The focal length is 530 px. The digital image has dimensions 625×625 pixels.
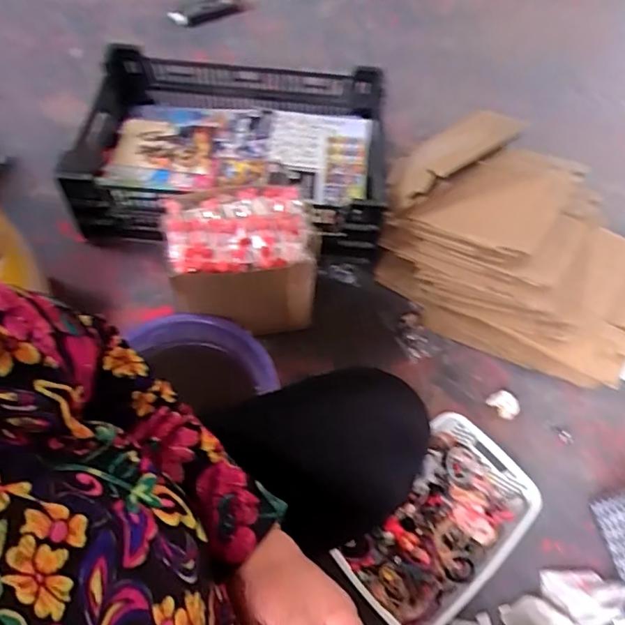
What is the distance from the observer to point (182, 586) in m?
0.286

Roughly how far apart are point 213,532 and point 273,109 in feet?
3.757

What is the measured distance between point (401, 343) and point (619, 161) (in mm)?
860

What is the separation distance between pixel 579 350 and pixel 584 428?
0.144 m

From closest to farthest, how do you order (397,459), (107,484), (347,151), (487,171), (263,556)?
(107,484) → (263,556) → (397,459) → (487,171) → (347,151)

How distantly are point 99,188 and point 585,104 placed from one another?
1.306 m

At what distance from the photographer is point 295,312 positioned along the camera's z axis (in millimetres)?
959

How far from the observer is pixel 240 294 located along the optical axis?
0.883m

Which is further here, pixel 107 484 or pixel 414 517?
pixel 414 517

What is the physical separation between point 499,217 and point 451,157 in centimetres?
16.1

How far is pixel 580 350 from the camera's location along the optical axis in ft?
3.138

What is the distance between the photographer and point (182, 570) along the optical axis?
29.1 cm

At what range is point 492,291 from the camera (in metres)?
0.954

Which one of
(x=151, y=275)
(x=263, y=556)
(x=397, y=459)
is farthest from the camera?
(x=151, y=275)

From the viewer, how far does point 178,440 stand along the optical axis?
39.5 cm

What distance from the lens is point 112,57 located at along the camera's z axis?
130.5 cm

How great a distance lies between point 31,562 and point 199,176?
3.431 feet

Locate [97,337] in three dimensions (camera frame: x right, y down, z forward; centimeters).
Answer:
(-16.4, 1.9, 40.5)

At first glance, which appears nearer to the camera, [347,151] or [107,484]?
[107,484]

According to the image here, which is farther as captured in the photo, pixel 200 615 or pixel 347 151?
pixel 347 151

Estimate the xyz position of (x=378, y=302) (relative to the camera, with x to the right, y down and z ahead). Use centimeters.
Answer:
(12.5, -1.9, 100.8)

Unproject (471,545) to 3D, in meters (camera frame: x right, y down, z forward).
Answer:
(0.241, 0.353, 0.807)

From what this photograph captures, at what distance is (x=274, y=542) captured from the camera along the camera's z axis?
1.241ft
